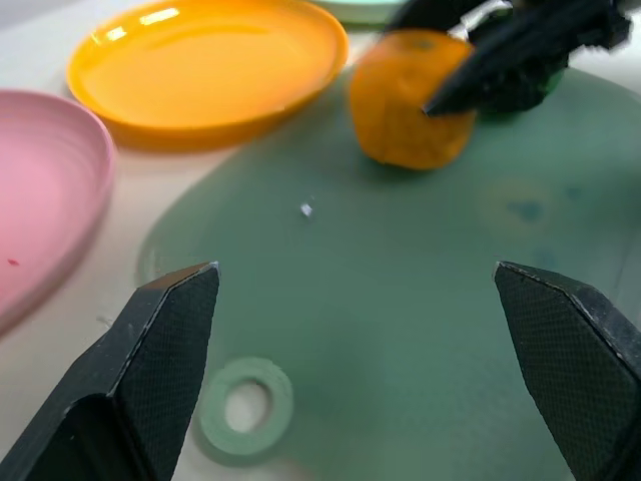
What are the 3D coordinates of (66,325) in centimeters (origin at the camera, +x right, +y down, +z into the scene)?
(-11.2, 3.7, 17.2)

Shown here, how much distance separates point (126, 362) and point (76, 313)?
0.464ft

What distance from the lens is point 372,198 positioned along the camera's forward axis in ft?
0.686

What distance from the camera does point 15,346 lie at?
0.549 ft

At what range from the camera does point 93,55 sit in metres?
0.302

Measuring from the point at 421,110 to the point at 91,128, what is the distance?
0.651 feet

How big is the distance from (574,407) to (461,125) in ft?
0.497

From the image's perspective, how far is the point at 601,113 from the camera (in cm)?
24.7

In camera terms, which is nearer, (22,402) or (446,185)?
(22,402)

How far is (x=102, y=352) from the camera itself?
62mm

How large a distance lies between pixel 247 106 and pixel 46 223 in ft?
0.462

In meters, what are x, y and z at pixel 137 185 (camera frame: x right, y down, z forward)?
(-0.105, -0.032, 0.226)

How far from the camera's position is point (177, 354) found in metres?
0.074

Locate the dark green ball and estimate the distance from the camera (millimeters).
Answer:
(527, 88), 171 millimeters

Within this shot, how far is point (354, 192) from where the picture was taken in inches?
8.37

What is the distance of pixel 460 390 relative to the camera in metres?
0.143

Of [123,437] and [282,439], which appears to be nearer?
[123,437]

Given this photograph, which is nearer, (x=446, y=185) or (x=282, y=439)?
(x=282, y=439)
